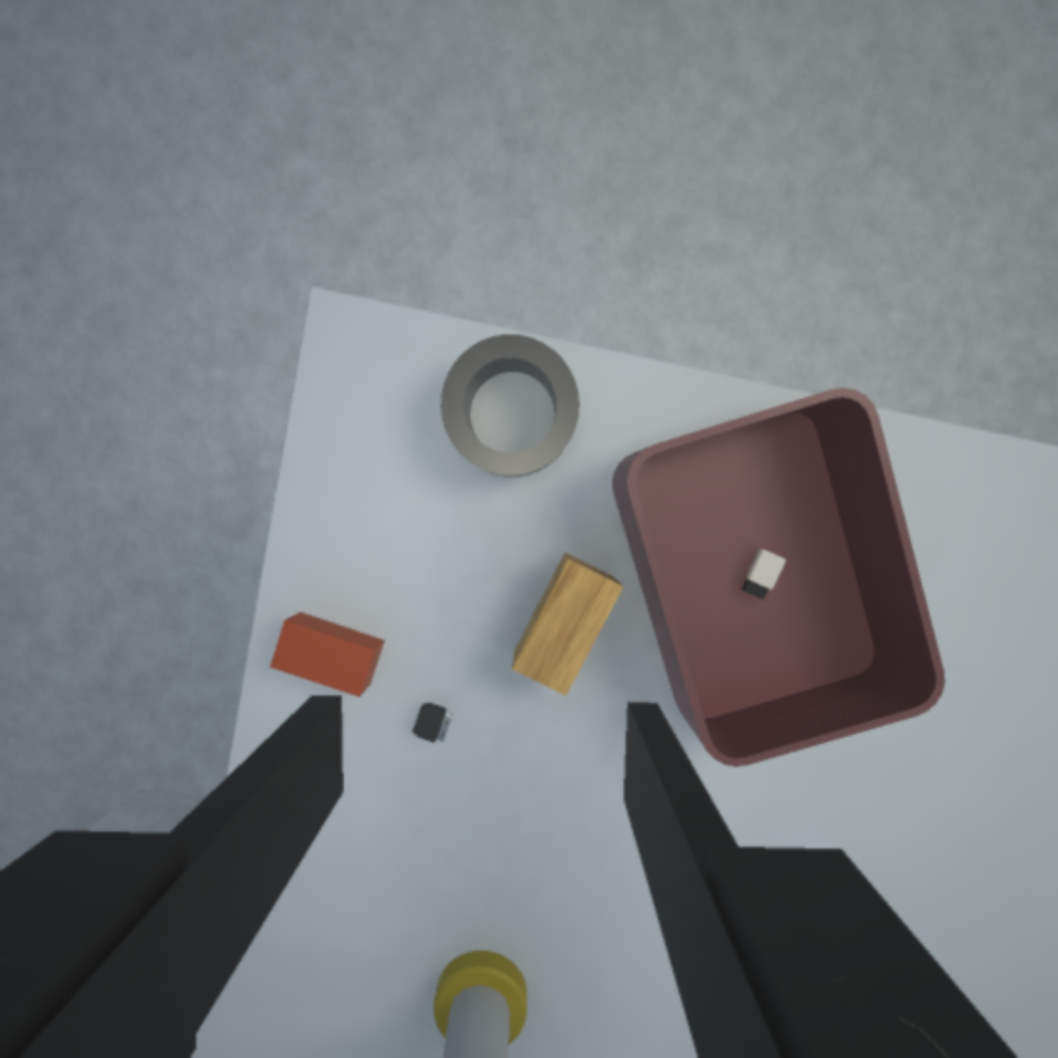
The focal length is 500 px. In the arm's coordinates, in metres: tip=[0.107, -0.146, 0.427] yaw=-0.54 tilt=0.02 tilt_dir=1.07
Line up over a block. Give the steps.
Block: pixel (565, 624)
Going straight down, the gripper lands at: (520, 556)
Error right in the picture ≈ 0.040 m
Error up in the picture ≈ -0.049 m
Picture right, in the arm's axes = (cos(yaw), sin(yaw)) = (cos(-0.54), sin(-0.54)) = (0.858, -0.514)
Picture up, in the arm's axes = (-sin(yaw), cos(yaw)) = (0.514, 0.858)
Move = error right · picture right + error up · picture up = 0.040 · (0.858, -0.514) + (-0.049) · (0.514, 0.858) = (0.009, -0.063) m
Goal = tip + move = (0.107, -0.146) + (0.009, -0.063) = (0.116, -0.209) m
Distance to move = √(0.009² + (-0.063)²) = 0.064 m
Lined up before the move (within 0.02 m)? 0.064 ≥ 0.02, so no
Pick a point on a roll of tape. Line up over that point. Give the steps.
Roll of tape: pixel (492, 365)
Going straight down, the gripper lands at: (520, 556)
Error right in the picture ≈ -0.026 m
Error up in the picture ≈ 0.164 m
Picture right, in the arm's axes = (cos(yaw), sin(yaw)) = (cos(-0.54), sin(-0.54)) = (0.858, -0.514)
Picture up, in the arm's axes = (-sin(yaw), cos(yaw)) = (0.514, 0.858)
Move = error right · picture right + error up · picture up = -0.026 · (0.858, -0.514) + 0.164 · (0.514, 0.858) = (0.062, 0.154) m
Goal = tip + move = (0.107, -0.146) + (0.062, 0.154) = (0.169, 0.008) m
Distance to move = √(0.062² + 0.154²) = 0.166 m
Lined up before the move (within 0.02 m)? 0.166 ≥ 0.02, so no
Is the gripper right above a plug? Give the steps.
Plug: pixel (431, 722)
Going straight down, the gripper lands at: (520, 556)
Error right in the picture ≈ -0.078 m
Error up in the picture ≈ -0.155 m
Picture right, in the arm's axes = (cos(yaw), sin(yaw)) = (cos(-0.54), sin(-0.54)) = (0.858, -0.514)
Picture up, in the arm's axes = (-sin(yaw), cos(yaw)) = (0.514, 0.858)
Move = error right · picture right + error up · picture up = -0.078 · (0.858, -0.514) + (-0.155) · (0.514, 0.858) = (-0.147, -0.093) m
Goal = tip + move = (0.107, -0.146) + (-0.147, -0.093) = (-0.040, -0.239) m
Distance to move = √((-0.147)² + (-0.093)²) = 0.174 m
Lined up (within 0.02 m)? 0.174 ≥ 0.02, so no
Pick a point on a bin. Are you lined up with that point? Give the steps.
Bin: pixel (824, 599)
Going straight down, the gripper lands at: (520, 556)
Error right in the picture ≈ 0.282 m
Error up in the picture ≈ -0.033 m
Picture right, in the arm's axes = (cos(yaw), sin(yaw)) = (cos(-0.54), sin(-0.54)) = (0.858, -0.514)
Picture up, in the arm's axes = (-sin(yaw), cos(yaw)) = (0.514, 0.858)
Move = error right · picture right + error up · picture up = 0.282 · (0.858, -0.514) + (-0.033) · (0.514, 0.858) = (0.225, -0.173) m
Goal = tip + move = (0.107, -0.146) + (0.225, -0.173) = (0.332, -0.319) m
Distance to move = √(0.225² + (-0.173)²) = 0.284 m
Lined up (within 0.02 m)? 0.284 ≥ 0.02, so no
